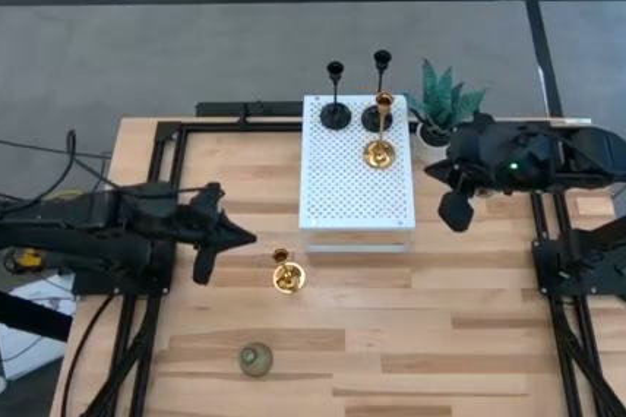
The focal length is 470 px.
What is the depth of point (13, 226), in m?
0.767
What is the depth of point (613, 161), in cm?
57.8
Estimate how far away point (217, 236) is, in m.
0.785
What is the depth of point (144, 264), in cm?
91.1
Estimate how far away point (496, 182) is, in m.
0.663
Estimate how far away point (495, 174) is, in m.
0.652
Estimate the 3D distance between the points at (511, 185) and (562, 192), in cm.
7.0
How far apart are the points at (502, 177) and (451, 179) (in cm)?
7.9
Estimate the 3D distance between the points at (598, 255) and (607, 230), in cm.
6.3
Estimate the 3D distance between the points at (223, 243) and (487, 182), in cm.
45.2
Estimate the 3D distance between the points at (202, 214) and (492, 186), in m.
0.446
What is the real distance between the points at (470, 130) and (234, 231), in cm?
43.0
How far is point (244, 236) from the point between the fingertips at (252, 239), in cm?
1.6
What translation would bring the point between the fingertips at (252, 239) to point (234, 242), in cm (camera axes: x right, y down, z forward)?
-2.8, 0.4, -1.5
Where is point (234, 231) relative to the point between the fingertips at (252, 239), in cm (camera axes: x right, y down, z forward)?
-2.8, -1.4, -1.1
